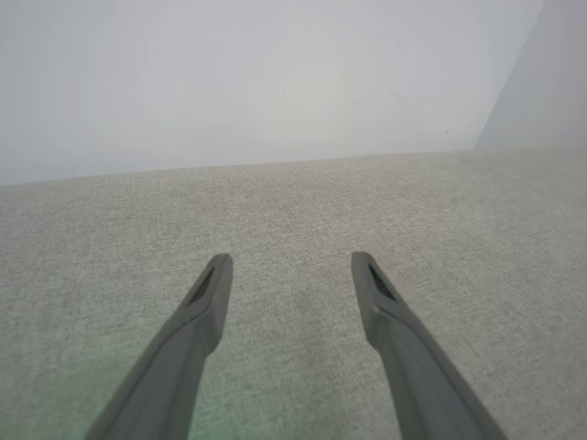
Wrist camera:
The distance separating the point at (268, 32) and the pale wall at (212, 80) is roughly 9 cm.
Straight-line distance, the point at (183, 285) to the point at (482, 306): 15 cm.
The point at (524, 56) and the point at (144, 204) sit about 72 cm from each other.
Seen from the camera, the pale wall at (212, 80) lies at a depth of 36 cm.
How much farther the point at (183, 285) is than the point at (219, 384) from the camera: 3 cm.
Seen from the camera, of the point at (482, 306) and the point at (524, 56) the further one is the point at (524, 56).
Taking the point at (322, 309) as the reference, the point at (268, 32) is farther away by 21 cm.
